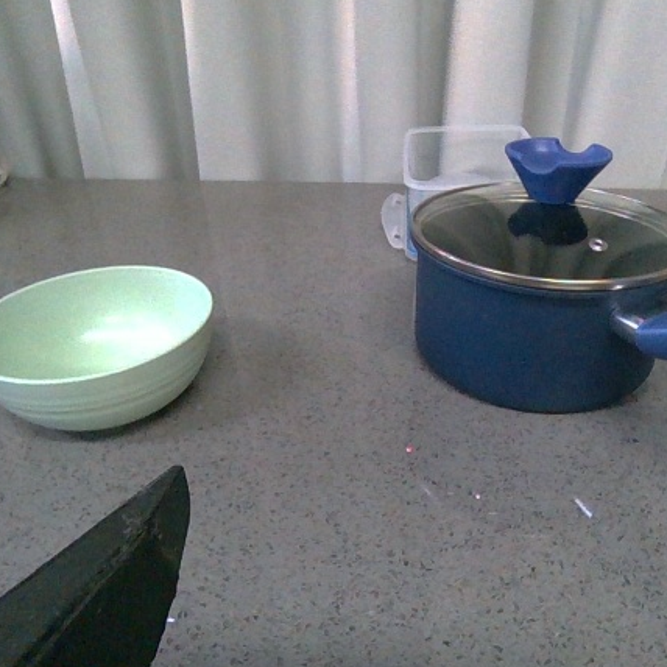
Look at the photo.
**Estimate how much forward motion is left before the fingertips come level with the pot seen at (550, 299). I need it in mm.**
216 mm

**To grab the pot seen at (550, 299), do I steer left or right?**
right

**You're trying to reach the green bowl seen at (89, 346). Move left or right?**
left

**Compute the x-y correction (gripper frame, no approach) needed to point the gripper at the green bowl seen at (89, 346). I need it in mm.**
201 mm to the left / 136 mm down

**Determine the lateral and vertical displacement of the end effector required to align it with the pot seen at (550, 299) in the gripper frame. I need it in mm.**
80 mm to the right / 72 mm down

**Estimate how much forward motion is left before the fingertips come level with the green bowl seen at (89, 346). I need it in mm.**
275 mm

